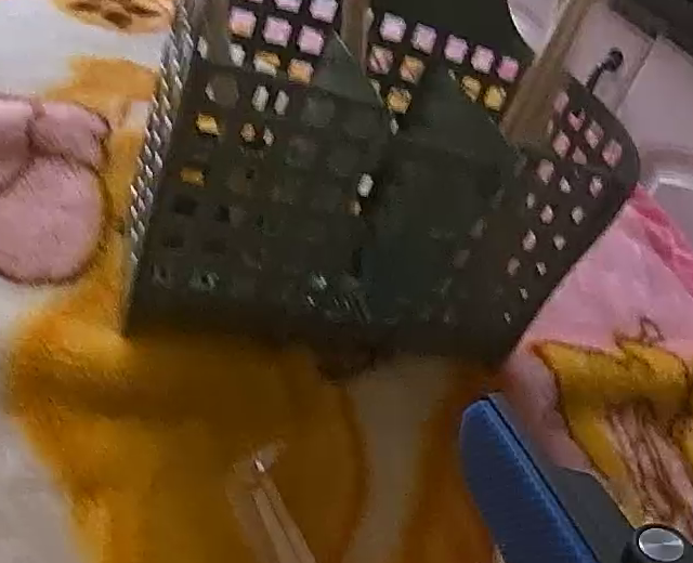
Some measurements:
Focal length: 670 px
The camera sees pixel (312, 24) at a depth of 24.1 centimetres.
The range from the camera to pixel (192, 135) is 18.4 centimetres.
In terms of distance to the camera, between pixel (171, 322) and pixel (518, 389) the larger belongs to pixel (518, 389).
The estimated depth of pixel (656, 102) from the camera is 62.4 centimetres.
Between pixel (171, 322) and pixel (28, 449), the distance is 7.4 centimetres.
